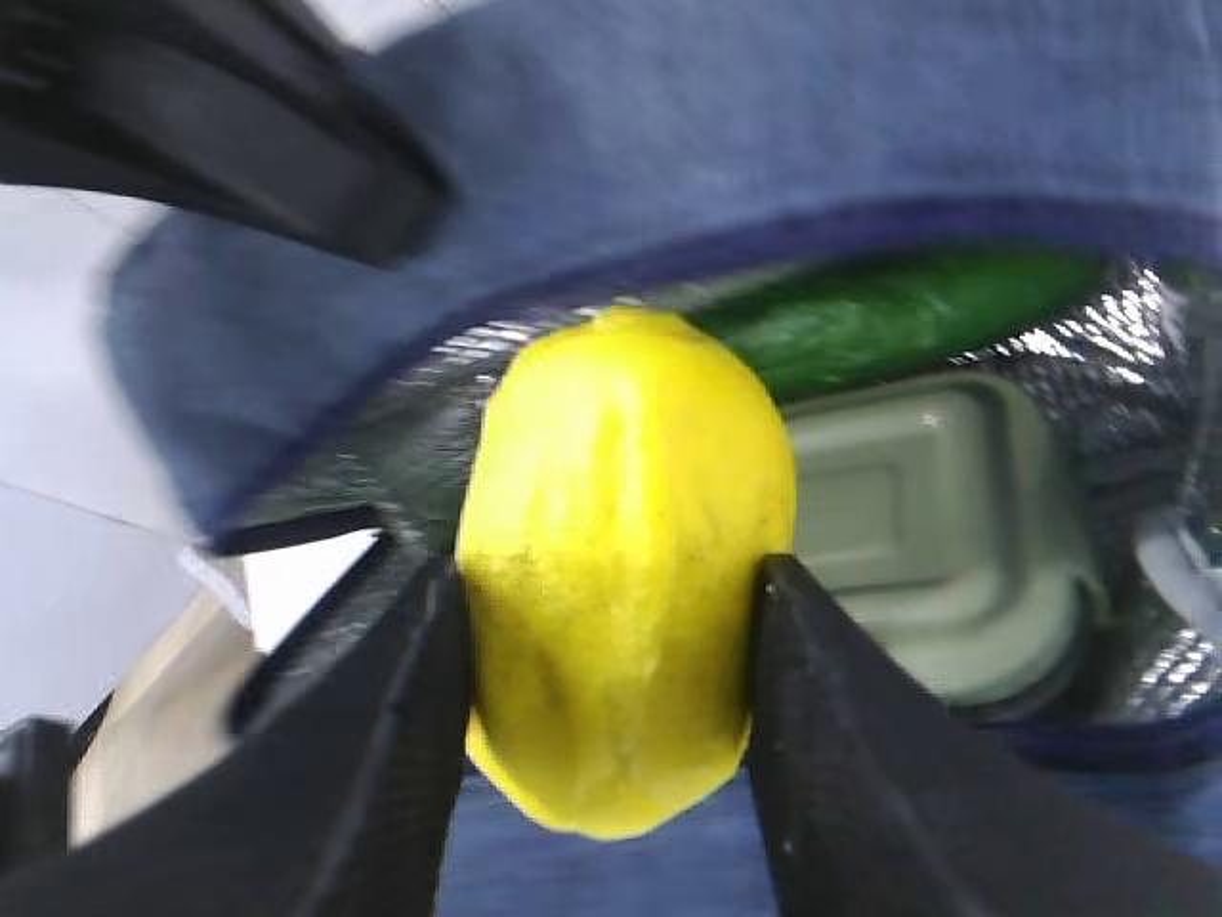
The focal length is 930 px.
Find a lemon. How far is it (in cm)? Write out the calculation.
Location: (634, 488)
Edge pixels: (459, 536), (749, 603)
Size in the image = √((749 - 459)² + (603 - 536)²) = 298 px
Actual size ≈ 3.6 cm
Distance = focal length × actual size / size in the image = 930 × 3.6 / 298 = 11.2 cm
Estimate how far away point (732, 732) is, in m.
0.112
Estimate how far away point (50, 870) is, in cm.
6.1
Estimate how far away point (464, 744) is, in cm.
11.2
